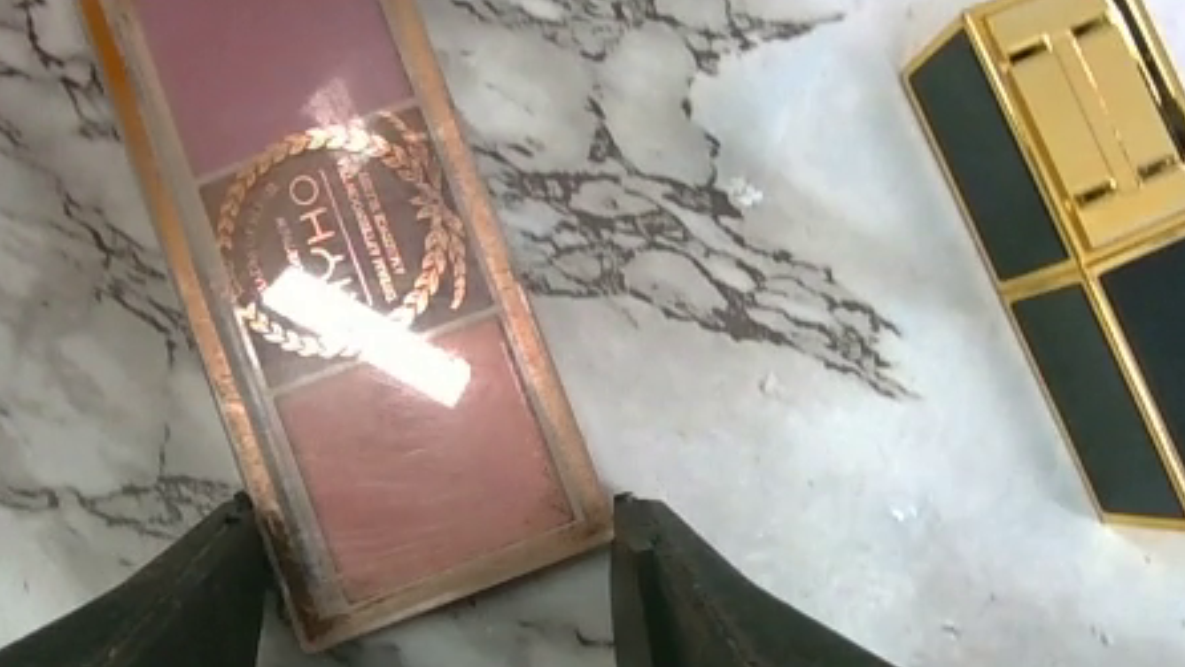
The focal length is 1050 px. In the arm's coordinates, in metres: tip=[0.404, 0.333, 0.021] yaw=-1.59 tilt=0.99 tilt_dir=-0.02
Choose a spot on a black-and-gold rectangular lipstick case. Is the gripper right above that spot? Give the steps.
Black-and-gold rectangular lipstick case: pixel (1114, 240)
Where the gripper would land: (454, 529)
Error right in the picture ≈ 0.087 m
Error up in the picture ≈ 0.037 m
Picture right, in the arm's axes = (cos(yaw), sin(yaw)) = (cos(-1.59), sin(-1.59)) = (-0.019, -1.000)
Picture up, in the arm's axes = (-sin(yaw), cos(yaw)) = (1.000, -0.019)
Move = error right * picture right + error up * picture up = 0.087 * (-0.019, -1.000) + 0.037 * (1.000, -0.019) = (0.035, -0.088) m
Target = tip + move = (0.404, 0.333) + (0.035, -0.088) = (0.439, 0.245) m
Distance to move = sqrt(0.035^2 + (-0.088)^2) = 0.095 m
Lined up (within 0.02 m)? 0.095 >= 0.02, so no
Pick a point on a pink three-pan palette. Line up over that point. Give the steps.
Pink three-pan palette: pixel (394, 410)
Where the gripper would land: (454, 529)
Error right in the picture ≈ -0.008 m
Error up in the picture ≈ 0.018 m
Picture right, in the arm's axes = (cos(yaw), sin(yaw)) = (cos(-1.59), sin(-1.59)) = (-0.019, -1.000)
Picture up, in the arm's axes = (-sin(yaw), cos(yaw)) = (1.000, -0.019)
Move = error right * picture right + error up * picture up = -0.008 * (-0.019, -1.000) + 0.018 * (1.000, -0.019) = (0.018, 0.008) m
Target = tip + move = (0.404, 0.333) + (0.018, 0.008) = (0.422, 0.341) m
Distance to move = sqrt(0.018^2 + 0.008^2) = 0.01970 m
Lined up before moving (within 0.02 m)? 0.01970 < 0.02, so yes
